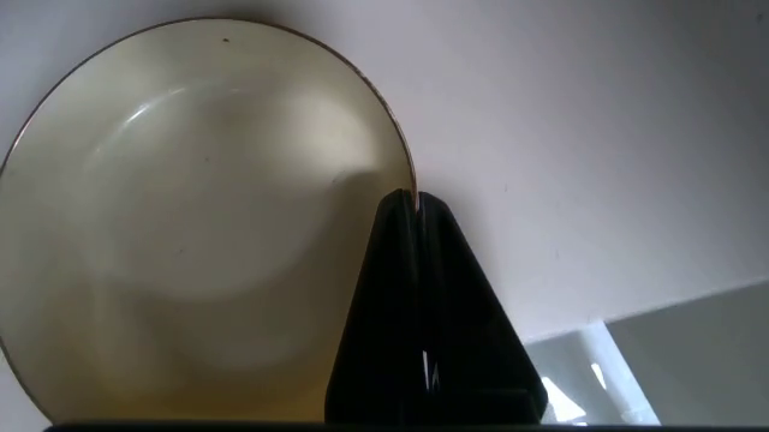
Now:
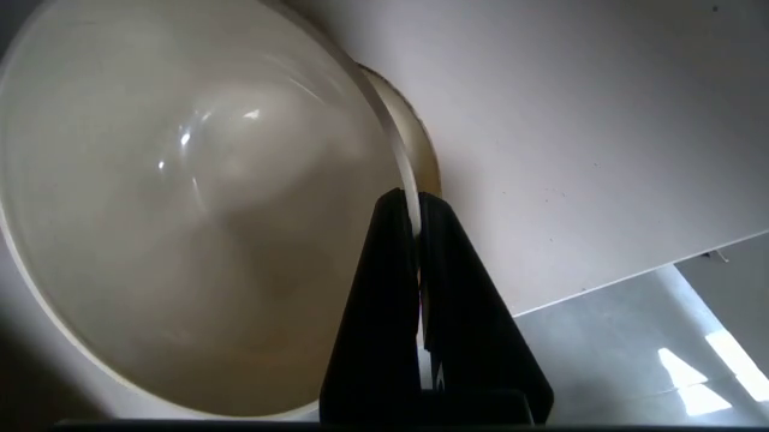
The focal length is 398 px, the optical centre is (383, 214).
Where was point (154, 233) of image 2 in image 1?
out of view
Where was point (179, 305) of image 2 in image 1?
out of view
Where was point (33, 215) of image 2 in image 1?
out of view
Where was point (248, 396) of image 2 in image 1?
out of view
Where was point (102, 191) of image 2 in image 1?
out of view
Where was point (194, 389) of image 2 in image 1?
out of view
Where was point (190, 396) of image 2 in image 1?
out of view
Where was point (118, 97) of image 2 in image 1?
out of view
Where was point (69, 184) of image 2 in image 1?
out of view
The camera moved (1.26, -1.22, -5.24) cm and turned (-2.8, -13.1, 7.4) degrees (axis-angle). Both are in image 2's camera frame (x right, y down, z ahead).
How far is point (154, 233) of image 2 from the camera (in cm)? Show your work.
Match in image 1: out of view, so can't triangulate
Depth by eye: about 18.5 cm
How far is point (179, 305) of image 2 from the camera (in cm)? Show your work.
Match in image 1: out of view, so can't triangulate
Depth by eye: about 18.3 cm
